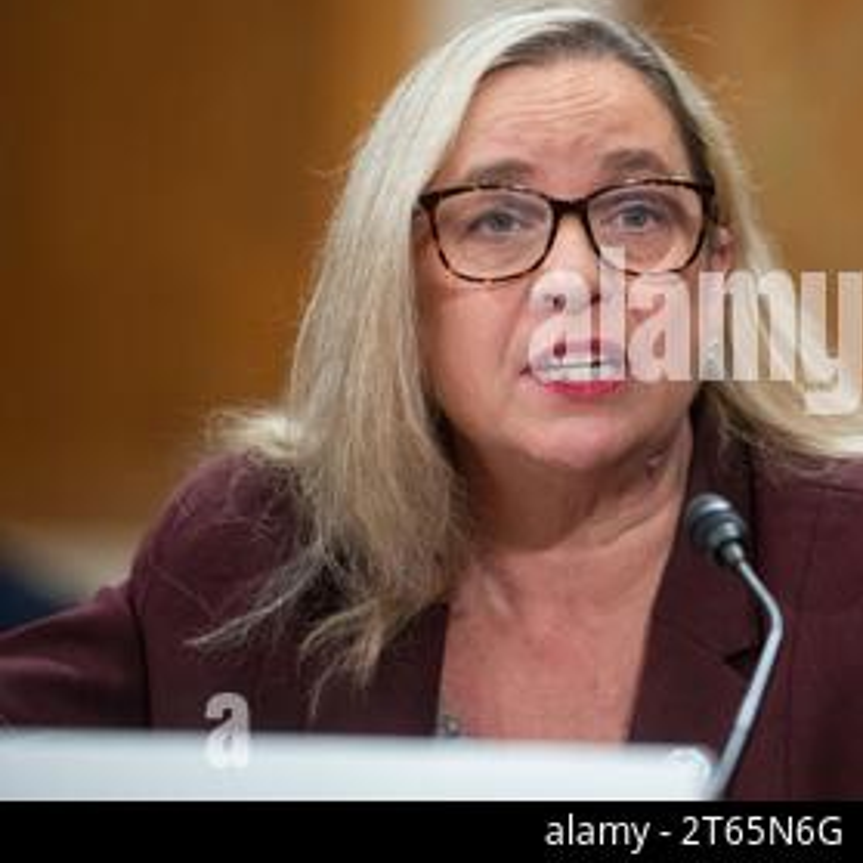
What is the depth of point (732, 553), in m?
3.895
